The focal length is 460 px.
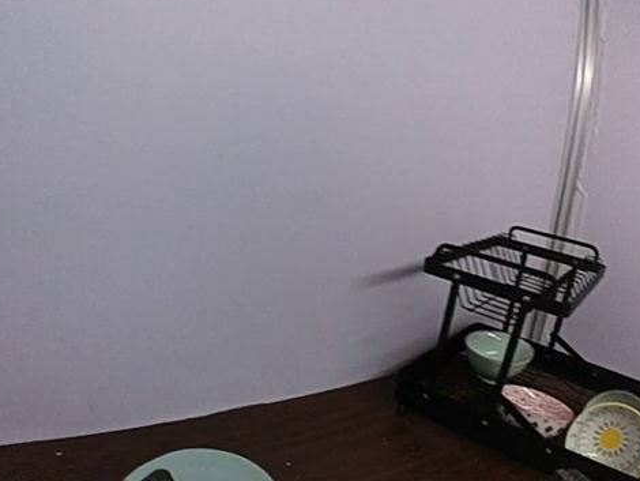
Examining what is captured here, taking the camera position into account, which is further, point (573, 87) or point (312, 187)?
point (573, 87)

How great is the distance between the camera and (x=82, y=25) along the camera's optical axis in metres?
0.439

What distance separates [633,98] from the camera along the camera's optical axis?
0.706m

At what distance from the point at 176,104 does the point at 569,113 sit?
29.85 inches

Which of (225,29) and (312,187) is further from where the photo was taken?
(312,187)

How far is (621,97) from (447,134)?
40.0 centimetres

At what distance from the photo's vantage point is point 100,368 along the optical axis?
1.779ft

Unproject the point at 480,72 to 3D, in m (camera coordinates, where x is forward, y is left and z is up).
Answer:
(0.699, -0.262, 0.283)

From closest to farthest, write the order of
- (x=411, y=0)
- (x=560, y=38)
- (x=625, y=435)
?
(x=625, y=435) < (x=411, y=0) < (x=560, y=38)

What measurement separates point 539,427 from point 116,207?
0.597 meters

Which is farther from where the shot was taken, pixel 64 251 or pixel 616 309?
pixel 616 309

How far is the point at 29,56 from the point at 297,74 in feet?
1.097

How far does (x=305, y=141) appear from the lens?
601 millimetres

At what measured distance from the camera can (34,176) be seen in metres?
0.458

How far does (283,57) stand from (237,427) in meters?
0.503

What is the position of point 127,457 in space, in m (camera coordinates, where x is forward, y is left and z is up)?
(0.516, 0.257, -0.276)

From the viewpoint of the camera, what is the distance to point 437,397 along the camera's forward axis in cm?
59.5

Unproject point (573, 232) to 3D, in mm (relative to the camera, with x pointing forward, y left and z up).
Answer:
(866, -536, 22)

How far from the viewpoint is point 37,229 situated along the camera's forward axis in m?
0.472

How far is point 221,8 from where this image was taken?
50.6 centimetres

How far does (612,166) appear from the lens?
0.769 m

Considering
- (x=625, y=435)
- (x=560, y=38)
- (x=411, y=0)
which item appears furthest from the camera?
(x=560, y=38)

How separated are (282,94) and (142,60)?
18.3cm
